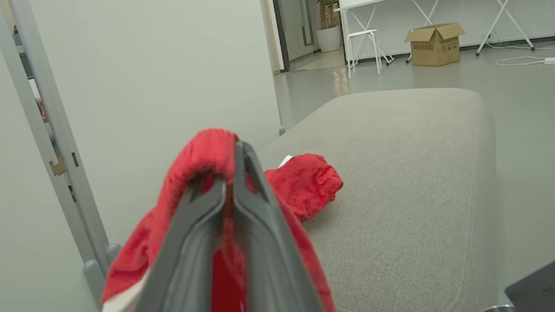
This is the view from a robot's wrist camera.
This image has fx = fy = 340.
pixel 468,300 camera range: 44.7 centimeters
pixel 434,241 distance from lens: 51.2 centimeters
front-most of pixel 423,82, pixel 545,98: Pixel 545,98
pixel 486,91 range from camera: 215.6 centimeters
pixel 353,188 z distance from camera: 64.6 centimeters
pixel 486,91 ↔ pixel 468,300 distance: 205.3 centimeters
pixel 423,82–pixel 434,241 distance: 233.4 centimeters
